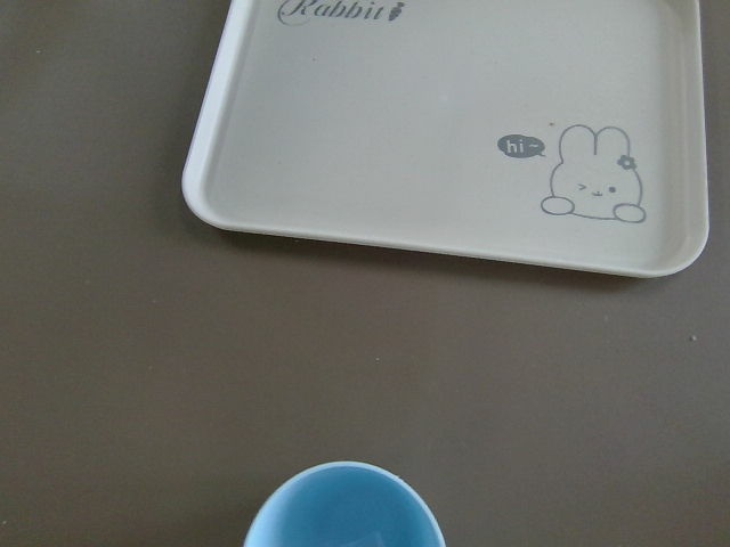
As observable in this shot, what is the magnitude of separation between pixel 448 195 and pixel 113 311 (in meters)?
0.21

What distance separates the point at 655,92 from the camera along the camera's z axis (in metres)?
0.33

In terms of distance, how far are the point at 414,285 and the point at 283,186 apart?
0.10 m

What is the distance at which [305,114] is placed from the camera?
0.34 m

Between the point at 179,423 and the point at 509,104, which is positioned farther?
the point at 509,104

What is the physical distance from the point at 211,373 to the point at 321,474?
0.389ft

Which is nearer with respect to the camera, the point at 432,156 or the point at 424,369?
the point at 424,369

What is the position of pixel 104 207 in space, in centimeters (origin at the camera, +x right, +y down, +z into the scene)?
(-16.6, -4.1, 33.4)

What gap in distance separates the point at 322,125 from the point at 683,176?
221 mm

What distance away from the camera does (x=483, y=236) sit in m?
0.31

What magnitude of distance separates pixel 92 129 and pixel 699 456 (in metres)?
0.41

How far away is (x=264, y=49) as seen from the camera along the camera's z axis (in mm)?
362

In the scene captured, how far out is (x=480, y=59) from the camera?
1.142 ft

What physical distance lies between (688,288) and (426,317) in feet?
0.48

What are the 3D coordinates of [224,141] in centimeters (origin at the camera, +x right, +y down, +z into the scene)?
(-9.2, -8.4, 34.2)

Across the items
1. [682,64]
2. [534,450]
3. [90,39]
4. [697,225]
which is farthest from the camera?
[90,39]

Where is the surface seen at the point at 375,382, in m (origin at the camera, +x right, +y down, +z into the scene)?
(0.005, 0.061, 0.291)

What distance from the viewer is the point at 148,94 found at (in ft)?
1.18

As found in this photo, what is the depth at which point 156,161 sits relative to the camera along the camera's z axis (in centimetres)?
34.2

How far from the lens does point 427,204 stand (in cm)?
32.0

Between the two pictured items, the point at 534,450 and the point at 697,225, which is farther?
the point at 697,225

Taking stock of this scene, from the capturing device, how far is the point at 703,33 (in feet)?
1.13

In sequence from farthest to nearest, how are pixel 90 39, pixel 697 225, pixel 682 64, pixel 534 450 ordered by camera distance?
1. pixel 90 39
2. pixel 682 64
3. pixel 697 225
4. pixel 534 450
